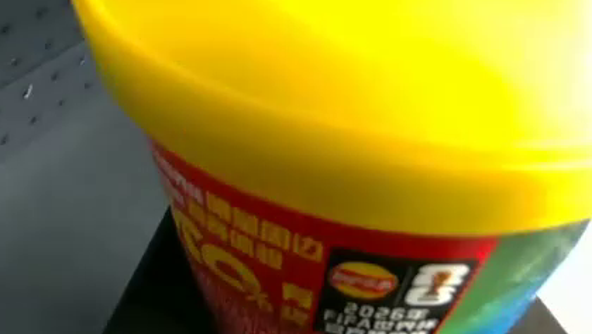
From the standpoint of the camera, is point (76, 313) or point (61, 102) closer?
point (76, 313)

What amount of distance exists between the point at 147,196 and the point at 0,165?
4.26 inches

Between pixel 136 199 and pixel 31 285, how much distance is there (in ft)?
0.278

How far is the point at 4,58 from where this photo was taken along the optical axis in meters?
0.292

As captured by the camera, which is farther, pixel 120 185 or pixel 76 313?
pixel 120 185

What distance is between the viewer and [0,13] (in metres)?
0.275

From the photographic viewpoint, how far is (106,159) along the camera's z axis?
34.4 centimetres

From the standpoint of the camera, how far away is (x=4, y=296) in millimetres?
264

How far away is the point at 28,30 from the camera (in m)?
0.298

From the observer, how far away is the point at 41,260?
28.3cm

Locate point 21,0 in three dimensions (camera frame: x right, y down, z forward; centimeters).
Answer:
(-17.3, -10.5, 28.4)

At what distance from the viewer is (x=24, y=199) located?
12.16 inches

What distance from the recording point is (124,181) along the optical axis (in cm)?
33.3

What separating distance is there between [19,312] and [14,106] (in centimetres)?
14.2

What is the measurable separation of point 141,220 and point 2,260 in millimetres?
86

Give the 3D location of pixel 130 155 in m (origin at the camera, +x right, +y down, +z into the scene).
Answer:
(-0.127, -0.008, 0.350)
